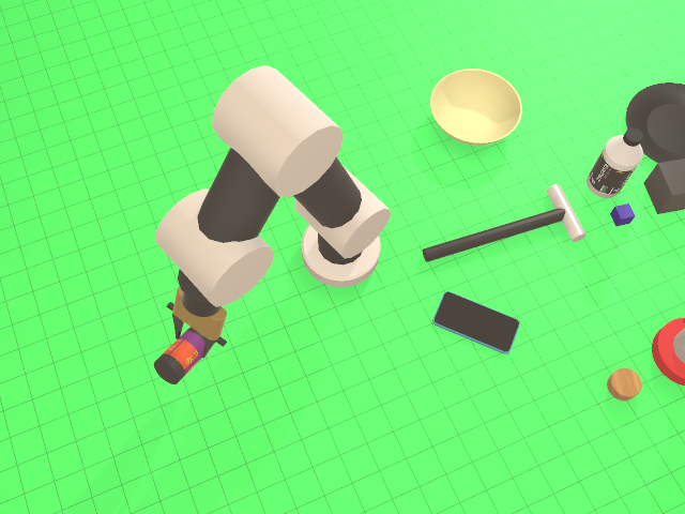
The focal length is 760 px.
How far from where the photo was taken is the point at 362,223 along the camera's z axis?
3.807ft

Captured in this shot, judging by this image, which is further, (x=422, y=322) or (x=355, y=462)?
(x=422, y=322)

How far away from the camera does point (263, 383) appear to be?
4.128 feet

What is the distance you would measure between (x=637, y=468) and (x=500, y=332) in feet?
0.993

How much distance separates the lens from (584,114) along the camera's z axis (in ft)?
4.967

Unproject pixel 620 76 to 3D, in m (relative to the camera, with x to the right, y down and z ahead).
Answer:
(0.572, -0.371, 1.557)

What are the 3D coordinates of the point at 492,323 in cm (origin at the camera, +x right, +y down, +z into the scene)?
(25.9, 11.5, 130.4)

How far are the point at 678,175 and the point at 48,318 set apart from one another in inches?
45.07

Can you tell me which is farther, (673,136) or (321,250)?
(673,136)

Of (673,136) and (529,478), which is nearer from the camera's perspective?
(529,478)

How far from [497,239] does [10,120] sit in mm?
965

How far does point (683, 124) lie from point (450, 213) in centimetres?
51.9

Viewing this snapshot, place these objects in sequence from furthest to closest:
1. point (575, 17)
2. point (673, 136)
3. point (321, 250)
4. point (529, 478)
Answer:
point (575, 17)
point (673, 136)
point (321, 250)
point (529, 478)

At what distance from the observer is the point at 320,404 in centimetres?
124.5

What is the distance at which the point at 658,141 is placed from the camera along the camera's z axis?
148.3 centimetres

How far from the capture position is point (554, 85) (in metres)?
1.544

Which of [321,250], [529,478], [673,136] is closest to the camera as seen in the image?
[529,478]

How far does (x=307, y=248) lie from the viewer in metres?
1.330

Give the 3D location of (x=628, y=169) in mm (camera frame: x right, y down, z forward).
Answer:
(507, -155, 1341)

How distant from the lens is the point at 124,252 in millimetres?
1359

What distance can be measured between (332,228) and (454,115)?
463mm

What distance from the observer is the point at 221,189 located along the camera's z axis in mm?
920

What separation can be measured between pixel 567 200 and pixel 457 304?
297 millimetres
